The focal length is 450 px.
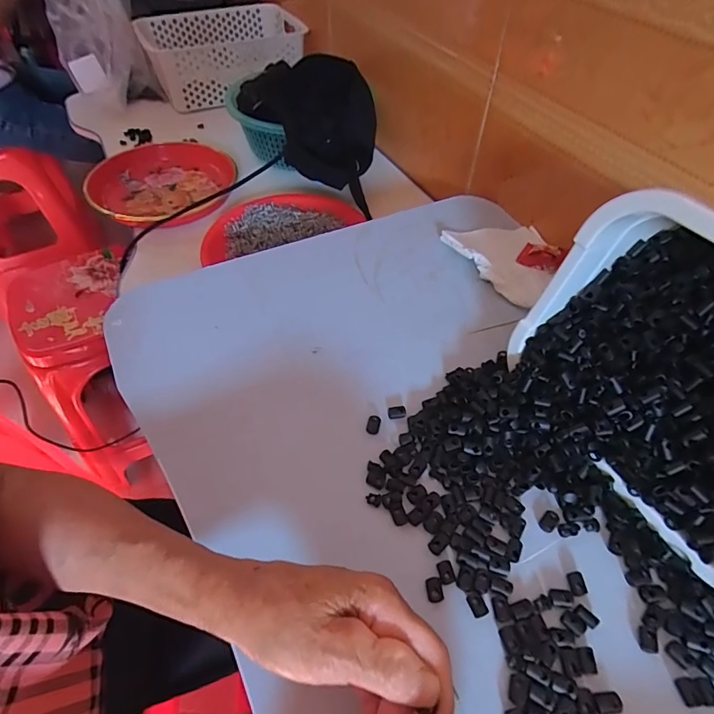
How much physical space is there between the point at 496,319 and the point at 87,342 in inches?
29.15

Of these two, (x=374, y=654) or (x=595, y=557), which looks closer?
(x=374, y=654)

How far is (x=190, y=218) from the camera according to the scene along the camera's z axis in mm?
669

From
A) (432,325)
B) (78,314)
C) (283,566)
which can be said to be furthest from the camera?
(78,314)

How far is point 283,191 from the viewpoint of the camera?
69.8 centimetres

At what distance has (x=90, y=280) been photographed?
936 millimetres

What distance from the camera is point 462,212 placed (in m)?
0.570

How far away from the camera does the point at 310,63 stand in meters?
0.701

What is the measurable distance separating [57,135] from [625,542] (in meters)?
1.636

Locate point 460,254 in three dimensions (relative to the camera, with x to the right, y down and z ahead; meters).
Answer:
(0.118, -0.117, 0.511)

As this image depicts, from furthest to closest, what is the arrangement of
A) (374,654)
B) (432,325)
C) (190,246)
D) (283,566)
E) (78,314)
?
(78,314) > (190,246) > (432,325) > (283,566) > (374,654)

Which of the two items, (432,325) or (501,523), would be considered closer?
(501,523)

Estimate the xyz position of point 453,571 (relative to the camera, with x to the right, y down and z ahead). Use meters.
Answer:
(0.068, 0.151, 0.316)

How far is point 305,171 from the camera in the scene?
682 mm

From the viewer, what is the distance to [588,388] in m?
0.351

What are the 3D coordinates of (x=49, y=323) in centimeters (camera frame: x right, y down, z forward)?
(-58.5, -6.5, 85.5)

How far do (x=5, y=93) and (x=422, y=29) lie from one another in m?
1.136

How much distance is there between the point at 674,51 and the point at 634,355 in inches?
9.44

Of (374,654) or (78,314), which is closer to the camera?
(374,654)

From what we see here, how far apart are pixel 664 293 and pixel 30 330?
981 mm

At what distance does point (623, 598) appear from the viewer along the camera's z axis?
0.312 metres

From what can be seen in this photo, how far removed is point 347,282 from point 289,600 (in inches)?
13.04

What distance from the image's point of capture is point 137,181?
74.7 cm
